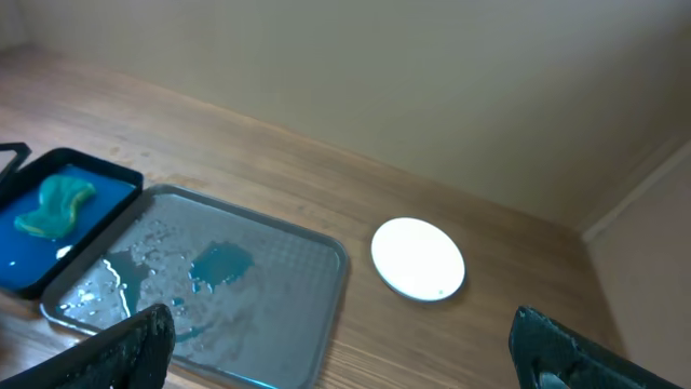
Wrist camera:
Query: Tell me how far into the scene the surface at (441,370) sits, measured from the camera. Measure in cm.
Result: 55 centimetres
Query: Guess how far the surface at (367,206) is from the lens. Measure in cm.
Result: 79 centimetres
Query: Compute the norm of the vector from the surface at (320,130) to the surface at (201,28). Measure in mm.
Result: 363 millimetres
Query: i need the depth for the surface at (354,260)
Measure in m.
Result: 0.67 metres
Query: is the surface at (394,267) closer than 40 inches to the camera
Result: yep
